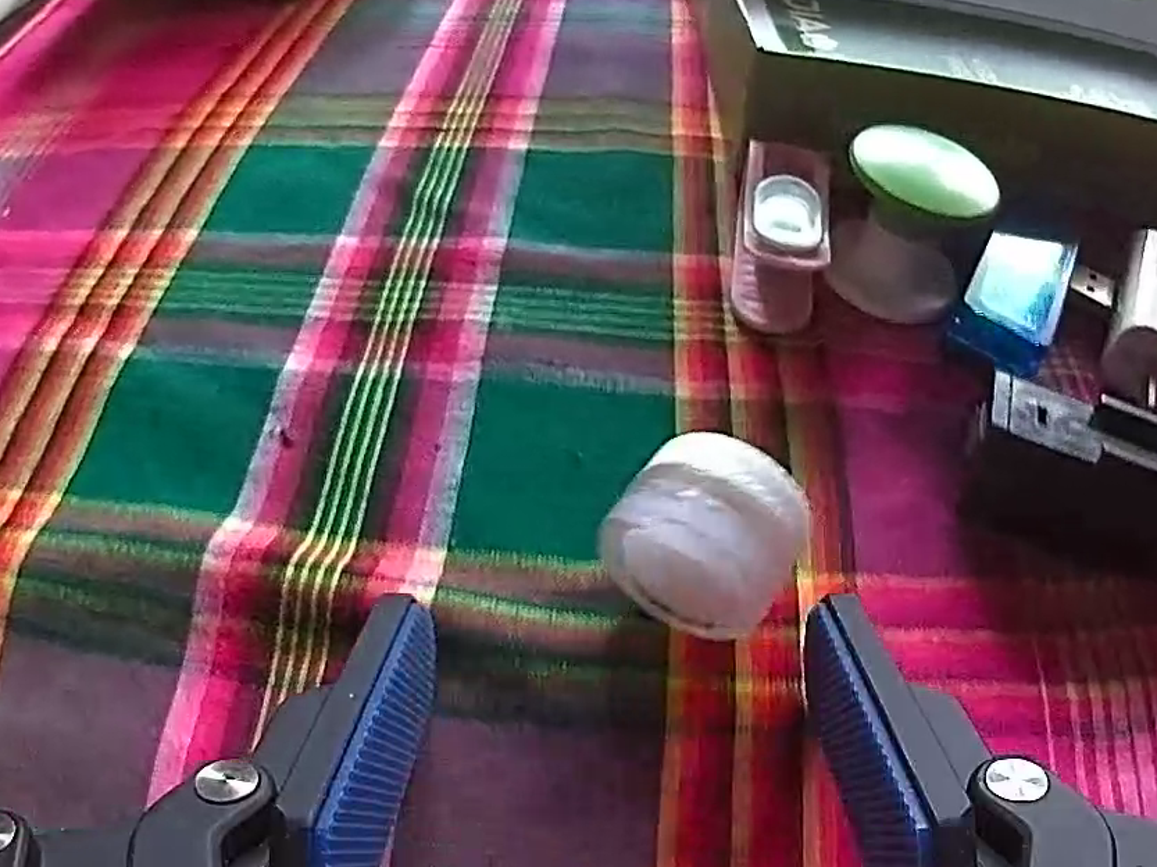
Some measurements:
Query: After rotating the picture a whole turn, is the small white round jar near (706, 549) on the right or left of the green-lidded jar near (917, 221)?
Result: left
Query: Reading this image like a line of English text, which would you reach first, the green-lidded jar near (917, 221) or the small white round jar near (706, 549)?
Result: the small white round jar
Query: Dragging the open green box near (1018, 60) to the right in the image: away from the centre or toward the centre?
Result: away from the centre
